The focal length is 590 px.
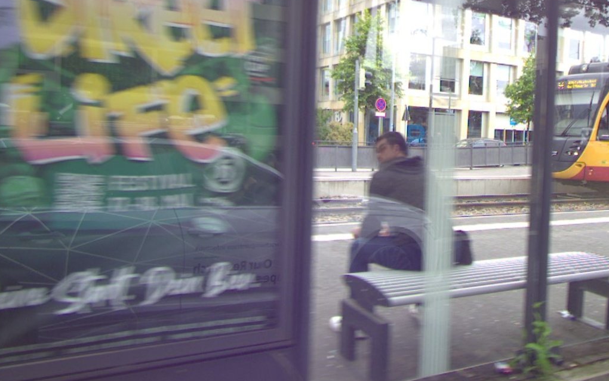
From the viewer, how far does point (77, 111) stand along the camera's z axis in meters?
2.09

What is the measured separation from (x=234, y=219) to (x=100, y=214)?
47 centimetres

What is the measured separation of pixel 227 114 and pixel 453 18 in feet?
3.87

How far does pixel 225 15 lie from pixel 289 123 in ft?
1.51

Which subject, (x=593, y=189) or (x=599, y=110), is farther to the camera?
(x=593, y=189)

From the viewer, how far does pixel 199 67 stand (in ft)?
7.18

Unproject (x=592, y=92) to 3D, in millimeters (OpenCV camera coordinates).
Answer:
(7735, -2530, 14958)

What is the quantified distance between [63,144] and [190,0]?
25.6 inches

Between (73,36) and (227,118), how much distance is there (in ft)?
1.88

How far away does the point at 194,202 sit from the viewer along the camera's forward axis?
7.32 feet

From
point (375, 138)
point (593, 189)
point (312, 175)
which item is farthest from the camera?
point (593, 189)

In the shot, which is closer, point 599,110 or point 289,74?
point 289,74

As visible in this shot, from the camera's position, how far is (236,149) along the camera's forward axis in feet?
7.40

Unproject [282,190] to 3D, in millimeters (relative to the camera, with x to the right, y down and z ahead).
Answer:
(-81, -3, 2352)

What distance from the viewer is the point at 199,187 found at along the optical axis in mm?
2229

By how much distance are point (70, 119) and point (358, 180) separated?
166 centimetres

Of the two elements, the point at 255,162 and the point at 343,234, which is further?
the point at 343,234

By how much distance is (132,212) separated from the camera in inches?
84.3

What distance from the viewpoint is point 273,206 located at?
2.35 m

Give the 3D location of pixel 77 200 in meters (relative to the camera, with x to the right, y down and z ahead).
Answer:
(-0.75, 0.03, 2.07)

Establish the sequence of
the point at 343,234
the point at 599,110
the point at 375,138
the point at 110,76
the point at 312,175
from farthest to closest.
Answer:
the point at 599,110
the point at 375,138
the point at 343,234
the point at 312,175
the point at 110,76

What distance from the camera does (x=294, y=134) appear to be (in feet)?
7.66

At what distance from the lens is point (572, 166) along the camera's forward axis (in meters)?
14.7
